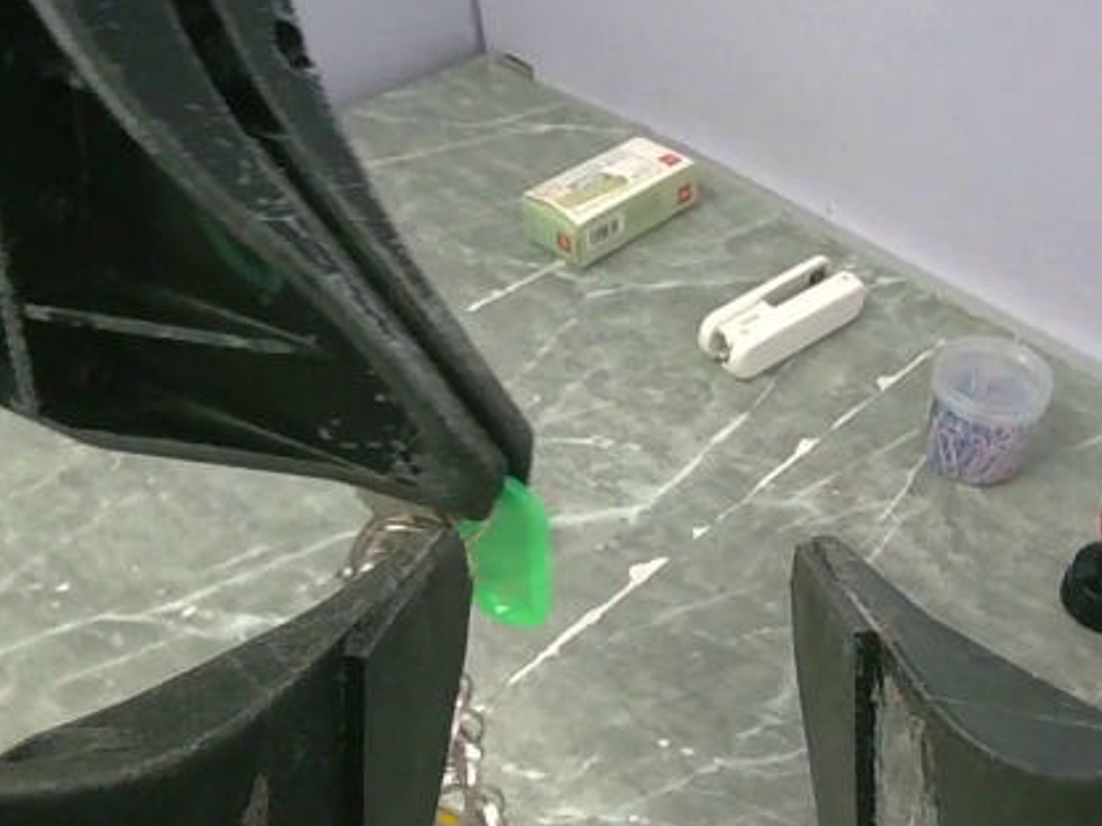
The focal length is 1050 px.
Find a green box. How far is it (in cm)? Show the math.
Location: (625, 192)
Edges: (535, 240), (688, 159)
Size in pixels = sqrt((688 - 535)**2 + (240 - 159)**2) = 173 px
Actual size ~ 11.8 cm
Distance from the camera = focal length * actual size / size in pixels = 1050 * 11.8 / 173 = 71.6 cm
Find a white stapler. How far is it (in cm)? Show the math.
Location: (800, 306)
Edges: (765, 285), (800, 348)
Size in pixels = sqrt((800 - 765)**2 + (348 - 285)**2) = 72 px
Actual size ~ 4.3 cm
Distance from the camera = focal length * actual size / size in pixels = 1050 * 4.3 / 72 = 62.7 cm
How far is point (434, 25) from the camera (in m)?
0.90
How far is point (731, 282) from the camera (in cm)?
67.2
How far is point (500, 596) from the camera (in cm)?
19.7
